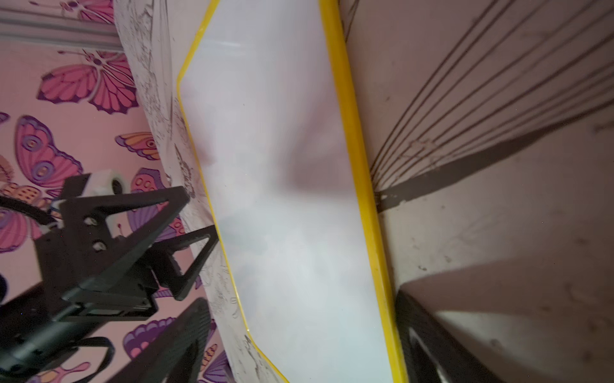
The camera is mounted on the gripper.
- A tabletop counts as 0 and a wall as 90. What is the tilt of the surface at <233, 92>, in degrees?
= 2
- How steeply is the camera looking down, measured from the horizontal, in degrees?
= 40
